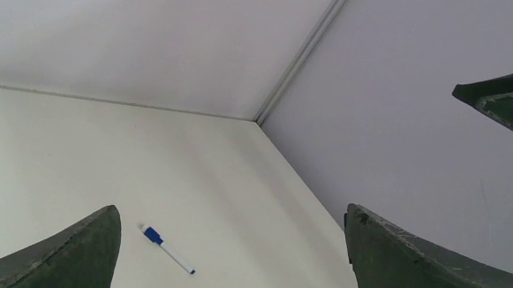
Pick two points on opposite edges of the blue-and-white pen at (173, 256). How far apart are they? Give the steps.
Physical size ≈ 11.7 cm
Edges: (141, 224), (191, 274)
Size in the image = √((191 - 141)² + (274 - 224)²) = 71 px
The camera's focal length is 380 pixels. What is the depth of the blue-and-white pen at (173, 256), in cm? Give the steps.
Distance from the camera = focal length · physical size / size in the image = 380 · 11.7 / 71 = 62.6 cm
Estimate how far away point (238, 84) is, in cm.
105.9
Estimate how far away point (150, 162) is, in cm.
76.5
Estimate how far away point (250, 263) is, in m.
0.698
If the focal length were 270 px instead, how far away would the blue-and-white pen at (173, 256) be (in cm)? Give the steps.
Distance from the camera = focal length · physical size / size in the image = 270 · 11.7 / 71 = 44.5 cm
